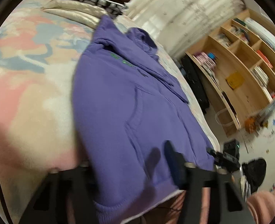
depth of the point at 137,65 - 30.3 cm
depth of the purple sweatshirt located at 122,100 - 16.2 cm
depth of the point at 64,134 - 8.4 cm
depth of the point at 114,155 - 9.6 cm
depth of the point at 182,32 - 109.8 cm
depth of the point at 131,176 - 9.2 cm
